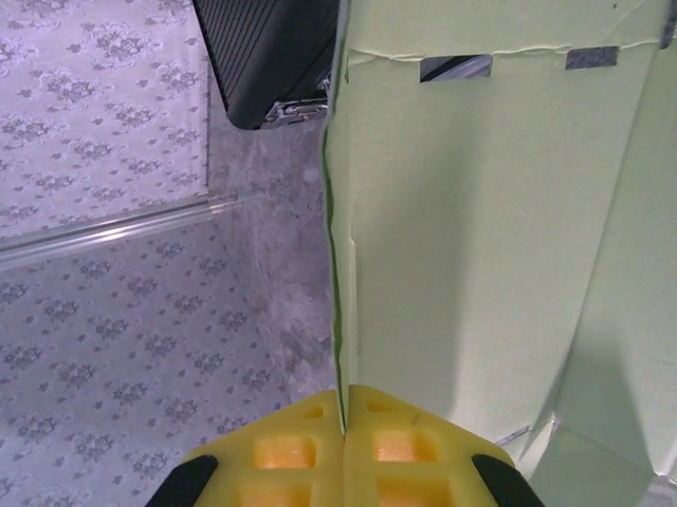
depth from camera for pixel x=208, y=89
582 mm.

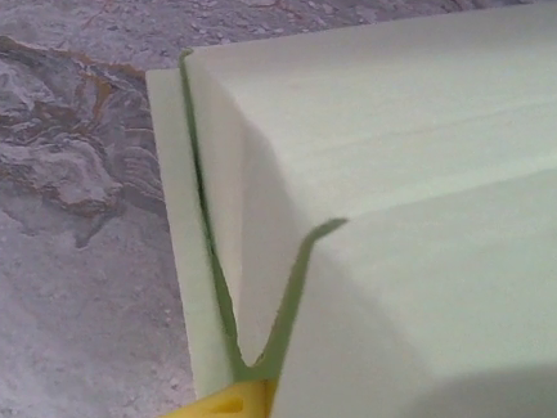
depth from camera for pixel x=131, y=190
156 mm.

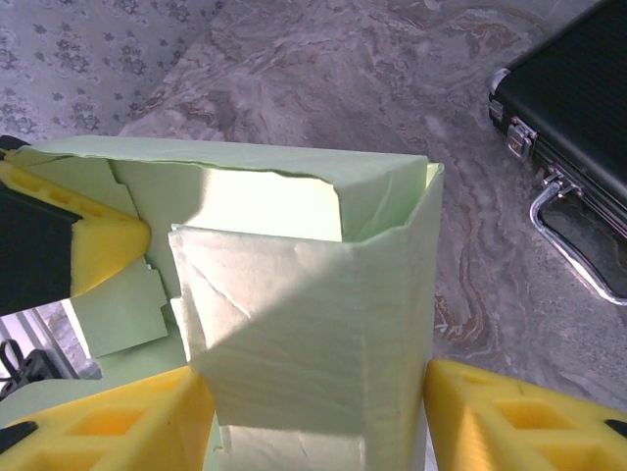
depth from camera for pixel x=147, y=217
176 mm.

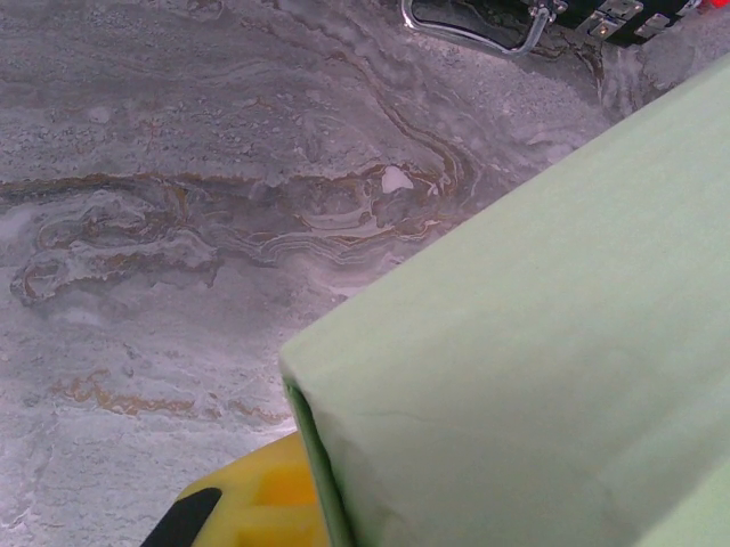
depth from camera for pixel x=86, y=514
232 mm.

